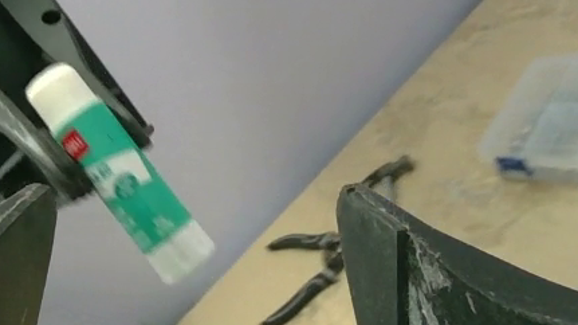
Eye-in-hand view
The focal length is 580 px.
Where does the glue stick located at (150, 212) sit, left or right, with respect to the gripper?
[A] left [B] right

[A]

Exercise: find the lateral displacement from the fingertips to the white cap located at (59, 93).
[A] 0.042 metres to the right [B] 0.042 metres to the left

[B]

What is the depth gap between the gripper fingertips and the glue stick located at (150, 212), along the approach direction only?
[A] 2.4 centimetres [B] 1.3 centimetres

[A]

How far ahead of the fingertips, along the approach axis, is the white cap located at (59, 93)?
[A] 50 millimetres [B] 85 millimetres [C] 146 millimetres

[A]

